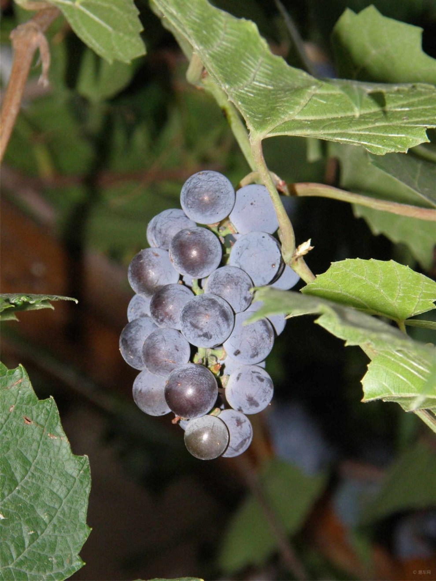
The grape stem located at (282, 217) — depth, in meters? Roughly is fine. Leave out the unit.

0.22

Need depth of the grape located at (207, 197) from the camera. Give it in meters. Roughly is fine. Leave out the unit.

0.23

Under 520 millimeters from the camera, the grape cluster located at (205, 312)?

Yes

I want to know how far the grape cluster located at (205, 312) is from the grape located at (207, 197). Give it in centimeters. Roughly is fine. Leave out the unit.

3

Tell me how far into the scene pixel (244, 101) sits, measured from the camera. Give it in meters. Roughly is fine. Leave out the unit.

0.21

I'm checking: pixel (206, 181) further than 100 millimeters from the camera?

Yes

